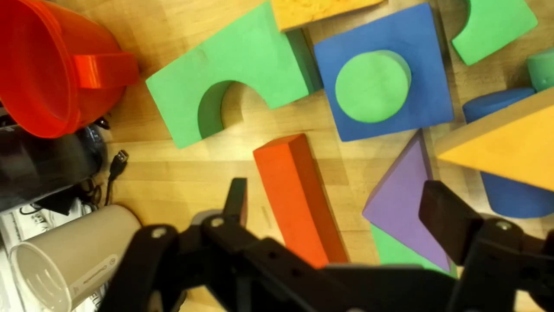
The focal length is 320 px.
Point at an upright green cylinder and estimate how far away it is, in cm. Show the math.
Location: (372, 88)
Edge pixels: (335, 86), (409, 86)
Size in the image = 409 − 335 = 74 px
Real size ≈ 3.9 cm
Depth = focal length × real size / size in the image = 320 × 3.9 / 74 = 16.9 cm
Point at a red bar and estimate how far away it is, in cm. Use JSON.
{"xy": [294, 199], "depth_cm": 27.1}
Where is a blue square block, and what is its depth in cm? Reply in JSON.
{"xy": [426, 104], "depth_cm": 20.1}
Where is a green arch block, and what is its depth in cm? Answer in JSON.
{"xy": [242, 56], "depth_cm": 25.1}
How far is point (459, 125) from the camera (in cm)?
23.0
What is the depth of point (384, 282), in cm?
8.8
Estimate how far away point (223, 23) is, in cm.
29.1
